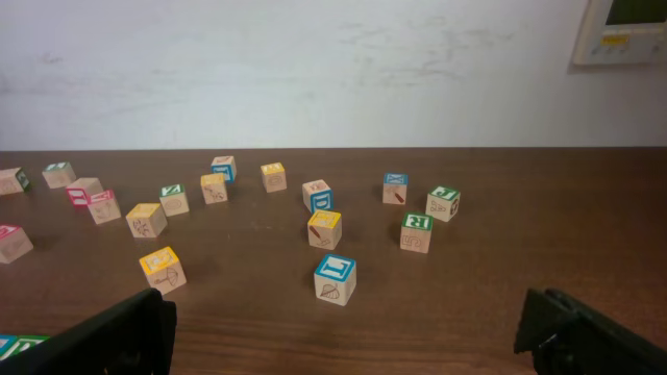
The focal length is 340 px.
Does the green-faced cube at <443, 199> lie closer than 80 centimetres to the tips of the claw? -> Yes
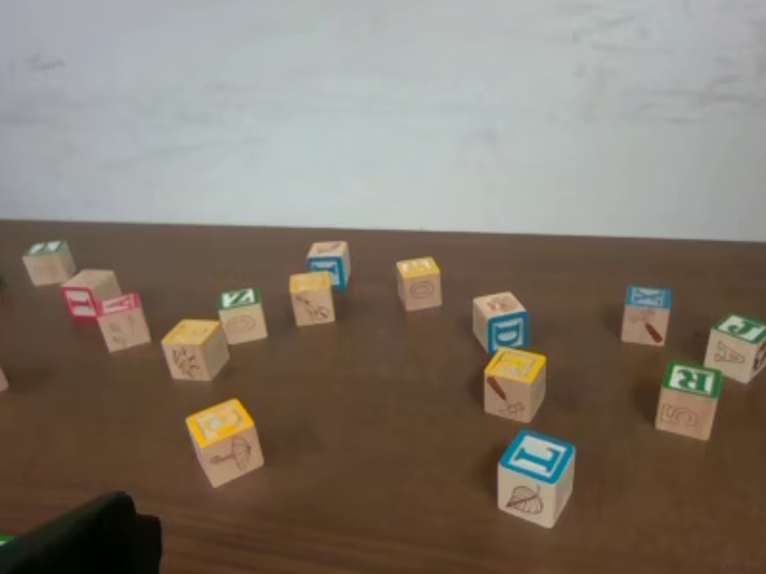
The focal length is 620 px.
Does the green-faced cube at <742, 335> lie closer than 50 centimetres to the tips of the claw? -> Yes
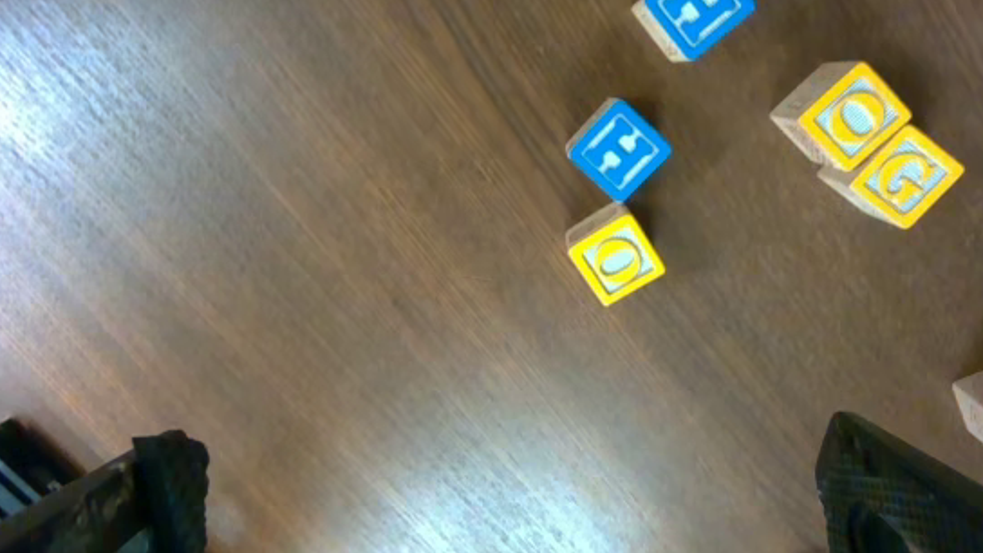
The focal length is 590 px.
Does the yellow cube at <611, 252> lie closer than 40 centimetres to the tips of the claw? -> Yes
